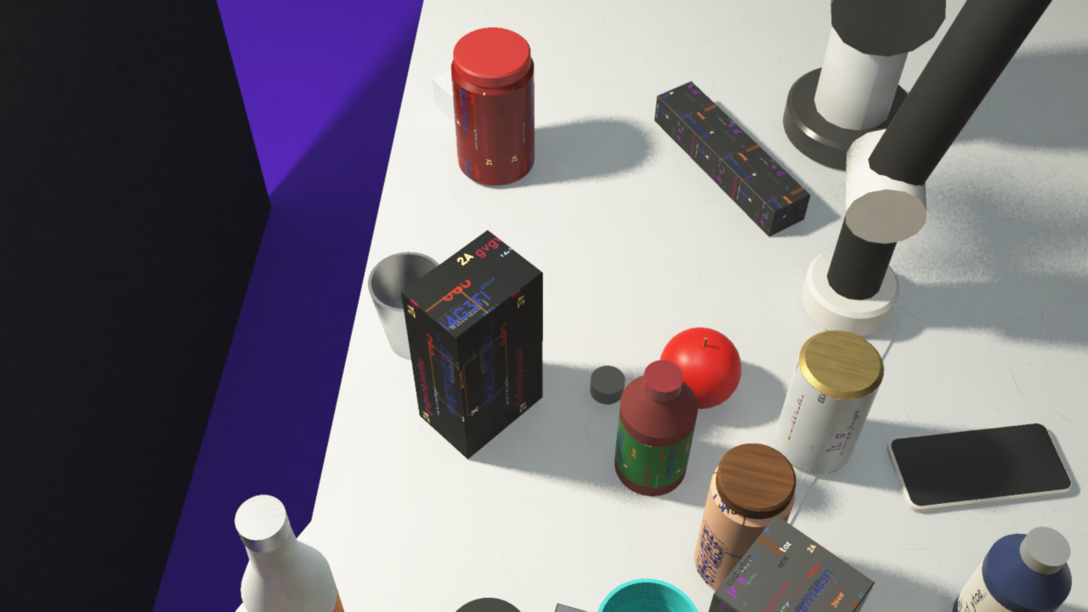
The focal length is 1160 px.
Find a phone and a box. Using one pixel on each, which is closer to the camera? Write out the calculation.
Phone: at (978, 467), depth ≈ 97.7 cm
Box: at (731, 158), depth ≈ 116.2 cm
Compare the depths: 97.7 < 116.2
Closer: phone
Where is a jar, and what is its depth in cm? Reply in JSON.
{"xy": [741, 507], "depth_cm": 80.4}
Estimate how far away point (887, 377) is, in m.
1.04
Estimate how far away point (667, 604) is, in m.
0.85
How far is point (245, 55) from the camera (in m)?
2.31
